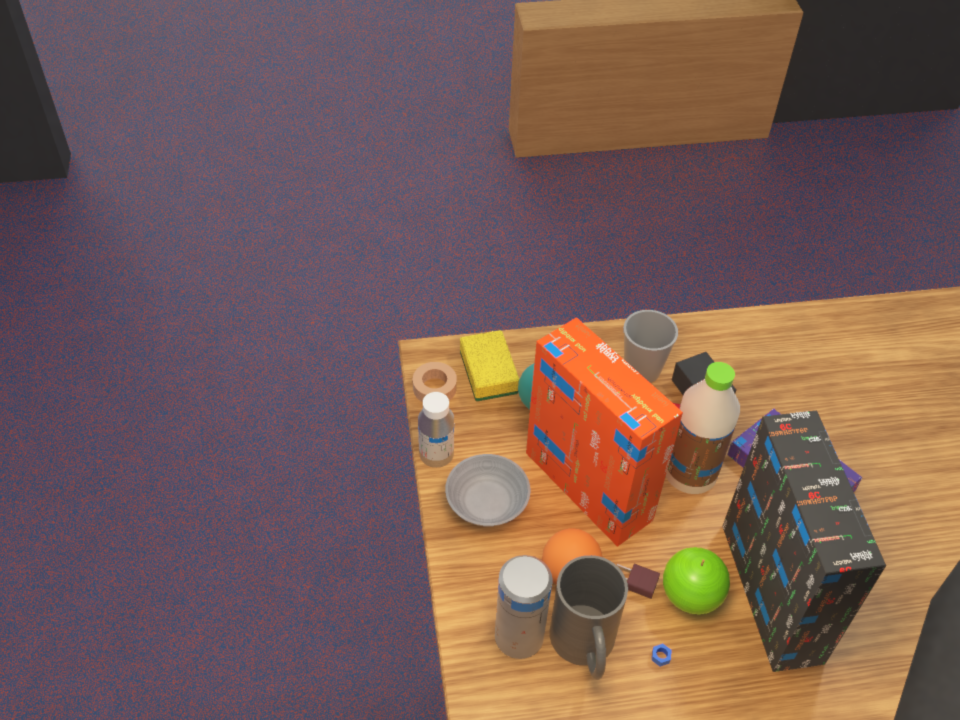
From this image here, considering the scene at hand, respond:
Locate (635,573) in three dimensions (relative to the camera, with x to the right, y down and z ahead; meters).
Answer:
(0.173, 0.238, 1.201)

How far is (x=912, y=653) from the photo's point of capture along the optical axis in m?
1.16

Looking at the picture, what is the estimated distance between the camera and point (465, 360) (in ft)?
4.56

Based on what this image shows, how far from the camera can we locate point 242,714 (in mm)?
2055

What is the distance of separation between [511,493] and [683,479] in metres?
0.20

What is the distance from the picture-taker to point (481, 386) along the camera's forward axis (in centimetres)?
135.1

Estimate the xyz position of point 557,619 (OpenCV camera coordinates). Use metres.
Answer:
(0.080, 0.267, 1.111)

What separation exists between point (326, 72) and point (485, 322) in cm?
115.7

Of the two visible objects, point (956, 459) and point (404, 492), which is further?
point (404, 492)

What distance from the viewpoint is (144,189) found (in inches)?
118.56

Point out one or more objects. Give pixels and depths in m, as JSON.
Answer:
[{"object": "bowl", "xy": [487, 489], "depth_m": 1.283}]

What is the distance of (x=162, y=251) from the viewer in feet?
9.37

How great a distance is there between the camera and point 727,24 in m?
2.89

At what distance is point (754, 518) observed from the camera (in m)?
1.15

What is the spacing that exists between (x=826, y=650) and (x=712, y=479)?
23.8 cm

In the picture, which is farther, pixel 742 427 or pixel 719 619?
pixel 742 427

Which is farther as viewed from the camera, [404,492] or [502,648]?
[404,492]

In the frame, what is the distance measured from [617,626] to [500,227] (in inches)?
76.46
